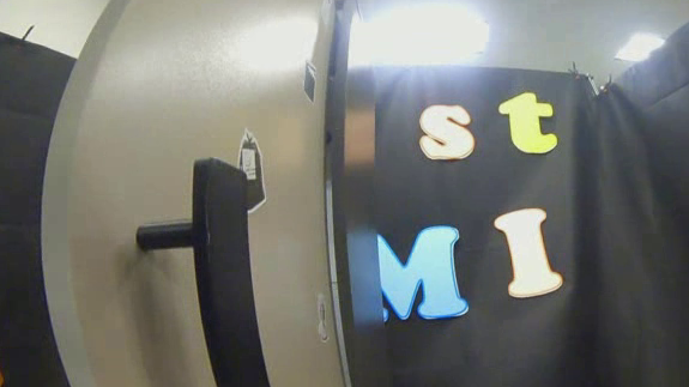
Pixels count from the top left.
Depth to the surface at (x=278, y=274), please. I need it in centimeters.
around 29 cm
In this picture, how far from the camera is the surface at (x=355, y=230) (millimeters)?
around 482 mm
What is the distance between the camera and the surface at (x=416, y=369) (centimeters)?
around 86 cm
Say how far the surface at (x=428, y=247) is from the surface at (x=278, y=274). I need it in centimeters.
around 80 cm
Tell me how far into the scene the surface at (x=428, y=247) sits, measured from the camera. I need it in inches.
around 40 in
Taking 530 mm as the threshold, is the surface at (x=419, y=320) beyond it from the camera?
yes
